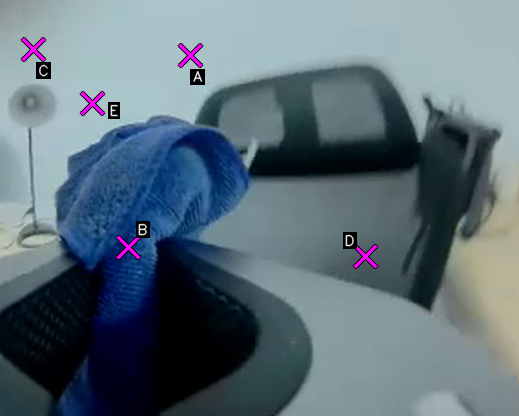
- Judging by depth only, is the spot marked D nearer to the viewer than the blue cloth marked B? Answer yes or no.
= No
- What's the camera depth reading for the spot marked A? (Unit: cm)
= 95.1
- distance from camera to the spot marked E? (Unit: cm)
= 108.9
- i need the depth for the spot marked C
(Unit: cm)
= 105.5
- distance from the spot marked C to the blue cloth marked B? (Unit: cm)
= 181.7
